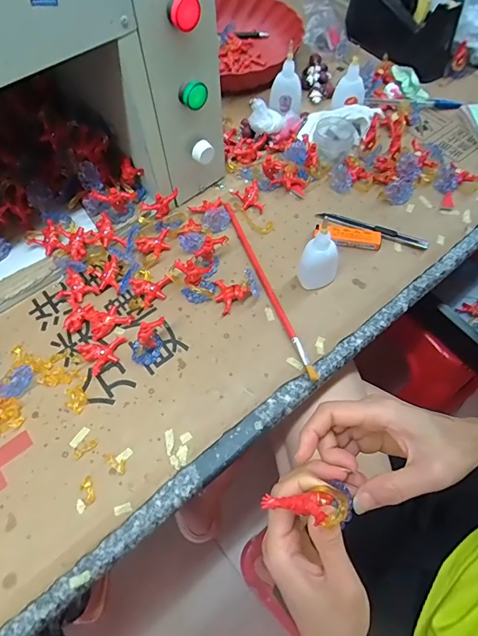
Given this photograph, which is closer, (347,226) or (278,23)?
(347,226)

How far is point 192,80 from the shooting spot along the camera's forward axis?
420 millimetres

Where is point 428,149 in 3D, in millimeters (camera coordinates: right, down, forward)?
(259, -230, 551)

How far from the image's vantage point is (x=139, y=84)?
0.391 m

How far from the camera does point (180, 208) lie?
54.1 cm

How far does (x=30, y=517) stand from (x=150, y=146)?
395 mm

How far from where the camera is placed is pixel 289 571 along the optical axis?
0.266 meters

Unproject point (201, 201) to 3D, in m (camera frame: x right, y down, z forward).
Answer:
(-0.051, -0.158, 0.546)

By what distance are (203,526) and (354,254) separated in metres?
0.684

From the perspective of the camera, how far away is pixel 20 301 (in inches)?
18.76

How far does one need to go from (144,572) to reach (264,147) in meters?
0.940

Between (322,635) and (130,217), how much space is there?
46.4 cm

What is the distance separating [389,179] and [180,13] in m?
0.324

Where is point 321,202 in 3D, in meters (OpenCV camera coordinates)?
(0.111, -0.155, 0.542)

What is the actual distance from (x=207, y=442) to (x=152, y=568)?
2.398ft

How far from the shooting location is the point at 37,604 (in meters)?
0.340

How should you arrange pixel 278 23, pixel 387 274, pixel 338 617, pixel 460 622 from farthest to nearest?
pixel 278 23, pixel 387 274, pixel 460 622, pixel 338 617

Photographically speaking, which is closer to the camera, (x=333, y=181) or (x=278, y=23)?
(x=333, y=181)

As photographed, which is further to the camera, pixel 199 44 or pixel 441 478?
pixel 199 44

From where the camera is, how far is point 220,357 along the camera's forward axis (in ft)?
1.431

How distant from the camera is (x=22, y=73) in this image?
314 mm

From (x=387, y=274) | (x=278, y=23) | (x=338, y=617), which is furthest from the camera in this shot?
(x=278, y=23)

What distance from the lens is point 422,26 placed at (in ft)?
2.059
